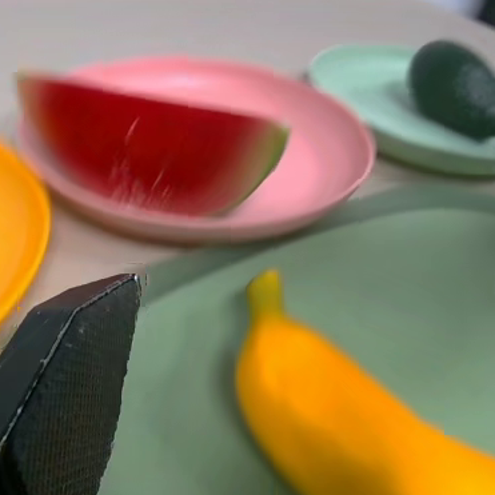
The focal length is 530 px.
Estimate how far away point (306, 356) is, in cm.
16.9
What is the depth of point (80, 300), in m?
0.08
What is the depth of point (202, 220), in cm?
24.3
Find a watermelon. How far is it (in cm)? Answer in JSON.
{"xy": [154, 152], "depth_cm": 24.5}
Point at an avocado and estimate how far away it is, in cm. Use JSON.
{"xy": [455, 90], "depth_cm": 38.2}
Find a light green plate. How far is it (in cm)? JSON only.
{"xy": [363, 75], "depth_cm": 44.3}
